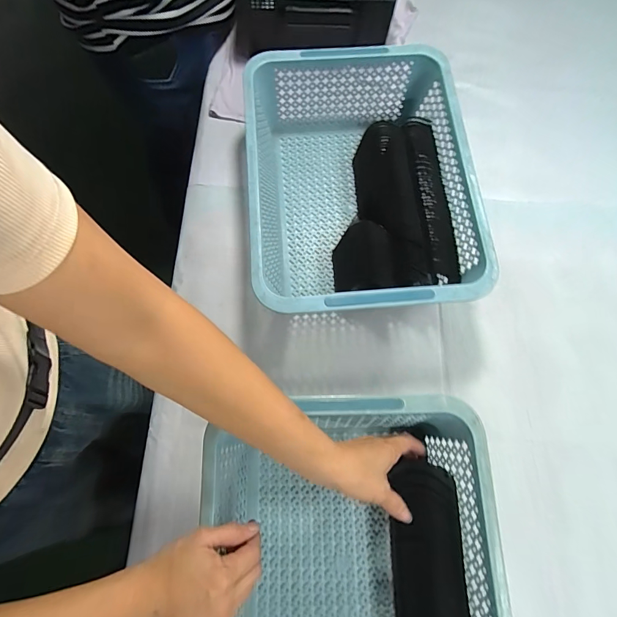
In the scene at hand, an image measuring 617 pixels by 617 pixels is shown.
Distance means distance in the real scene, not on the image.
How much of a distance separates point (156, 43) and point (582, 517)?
926 mm

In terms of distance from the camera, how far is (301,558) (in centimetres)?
44.3

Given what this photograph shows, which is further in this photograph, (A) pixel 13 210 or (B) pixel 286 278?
(B) pixel 286 278

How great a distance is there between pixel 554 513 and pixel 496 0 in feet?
3.02

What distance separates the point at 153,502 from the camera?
1.501 ft

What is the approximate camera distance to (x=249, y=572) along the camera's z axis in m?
0.34

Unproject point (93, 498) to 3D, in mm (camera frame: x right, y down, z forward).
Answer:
(-309, 273, 513)

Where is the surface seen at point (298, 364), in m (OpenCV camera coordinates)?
(-0.014, 0.079, 0.507)

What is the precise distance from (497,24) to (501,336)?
63.1 cm

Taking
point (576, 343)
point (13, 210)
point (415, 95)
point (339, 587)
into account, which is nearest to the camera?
point (13, 210)

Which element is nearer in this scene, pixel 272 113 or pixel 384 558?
pixel 384 558

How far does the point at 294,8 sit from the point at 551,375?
676 millimetres

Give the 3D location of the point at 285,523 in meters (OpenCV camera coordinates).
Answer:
(-0.029, 0.272, 0.454)

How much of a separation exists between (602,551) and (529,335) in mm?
281

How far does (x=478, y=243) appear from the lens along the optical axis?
447 mm

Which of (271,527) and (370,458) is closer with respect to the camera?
(370,458)

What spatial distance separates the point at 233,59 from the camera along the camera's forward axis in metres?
0.66

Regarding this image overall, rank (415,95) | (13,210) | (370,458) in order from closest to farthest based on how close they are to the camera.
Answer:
(13,210), (370,458), (415,95)

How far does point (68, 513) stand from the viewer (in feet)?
1.44

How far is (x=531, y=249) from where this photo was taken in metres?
0.56

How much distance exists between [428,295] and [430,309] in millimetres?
126

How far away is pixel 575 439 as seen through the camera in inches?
19.34

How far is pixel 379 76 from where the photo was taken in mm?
548
